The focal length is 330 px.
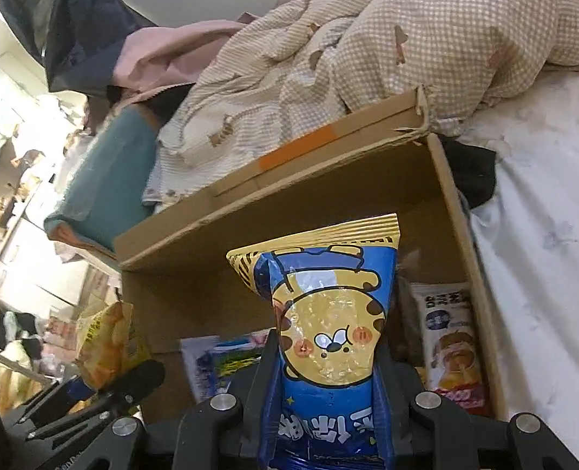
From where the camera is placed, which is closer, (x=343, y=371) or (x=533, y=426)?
(x=533, y=426)

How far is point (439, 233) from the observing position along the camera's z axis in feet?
0.766

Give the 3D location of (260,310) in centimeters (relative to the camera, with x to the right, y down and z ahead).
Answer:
(-2.9, 7.2, 31.1)

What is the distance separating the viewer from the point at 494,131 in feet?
0.985

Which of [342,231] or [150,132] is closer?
[342,231]

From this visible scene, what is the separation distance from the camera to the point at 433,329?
196mm

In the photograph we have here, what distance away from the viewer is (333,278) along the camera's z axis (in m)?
0.110

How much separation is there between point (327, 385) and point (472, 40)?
0.336 metres

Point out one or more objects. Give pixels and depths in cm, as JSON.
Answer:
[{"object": "box", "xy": [222, 282], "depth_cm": 34.6}, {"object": "cartoon tiger", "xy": [326, 328], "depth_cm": 10.0}]

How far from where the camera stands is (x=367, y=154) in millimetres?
169

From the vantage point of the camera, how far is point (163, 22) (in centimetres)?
131.2

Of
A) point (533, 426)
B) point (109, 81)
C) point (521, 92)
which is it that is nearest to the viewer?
point (533, 426)

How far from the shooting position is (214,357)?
0.971 ft

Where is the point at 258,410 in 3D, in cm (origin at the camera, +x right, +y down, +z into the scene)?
(-0.8, 4.3, 7.4)

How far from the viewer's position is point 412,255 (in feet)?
0.793

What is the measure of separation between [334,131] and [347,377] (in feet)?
0.993

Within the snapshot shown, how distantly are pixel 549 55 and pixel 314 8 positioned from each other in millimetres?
393

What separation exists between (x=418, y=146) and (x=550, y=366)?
177 millimetres
